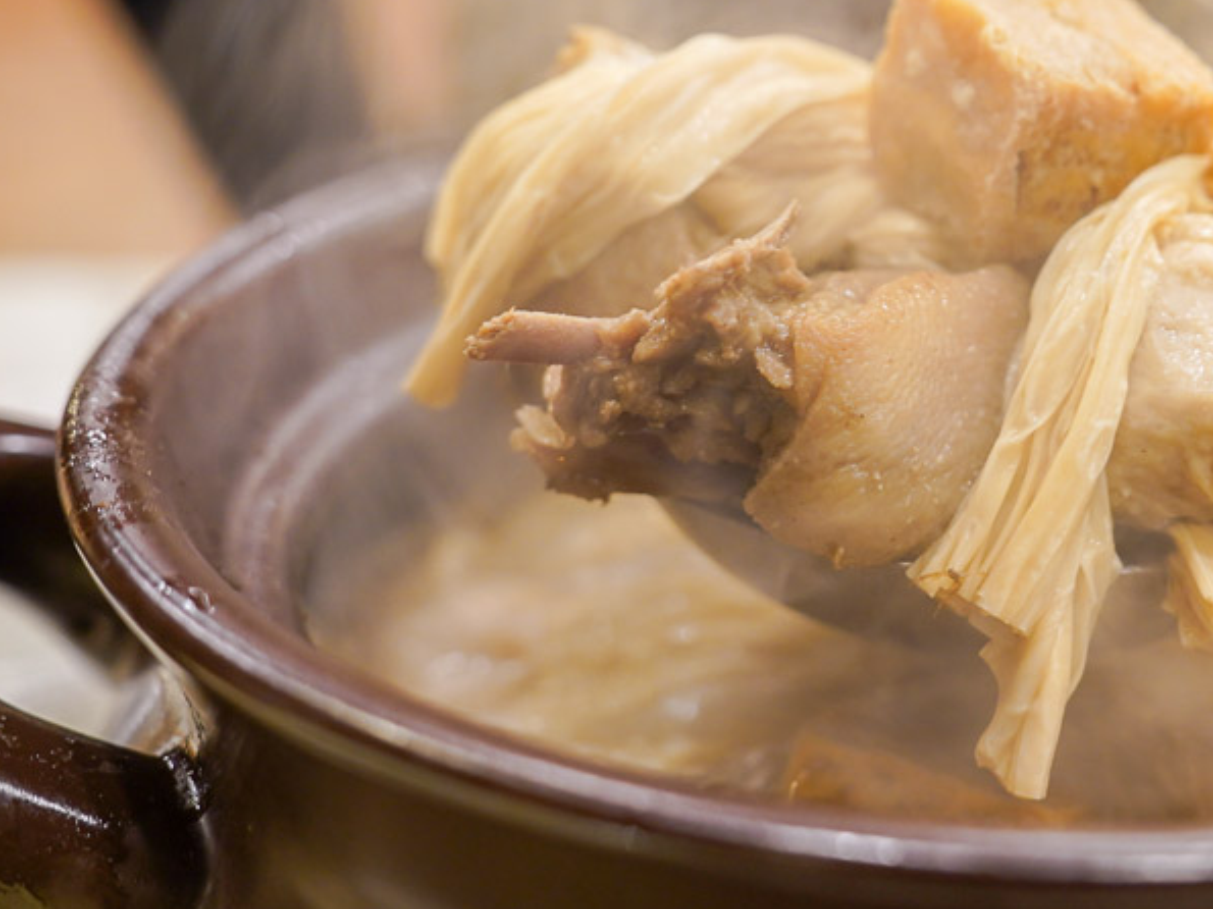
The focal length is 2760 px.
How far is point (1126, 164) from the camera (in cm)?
35.2
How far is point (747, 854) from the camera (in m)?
0.27
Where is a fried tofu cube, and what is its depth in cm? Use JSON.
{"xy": [1028, 102], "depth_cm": 34.1}
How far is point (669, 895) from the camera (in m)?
0.28
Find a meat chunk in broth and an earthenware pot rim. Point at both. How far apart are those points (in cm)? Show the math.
Meat chunk in broth: at (779, 394), depth: about 31.8 cm
Earthenware pot rim: at (904, 844), depth: about 27.4 cm
Gap across the image: about 4.6 cm
Depth gap = 31.8 - 27.4 = 4.4 cm
Straight-line distance = sqrt(gap across the image^2 + depth gap^2) = sqrt(4.6^2 + 4.4^2) = 6.4 cm
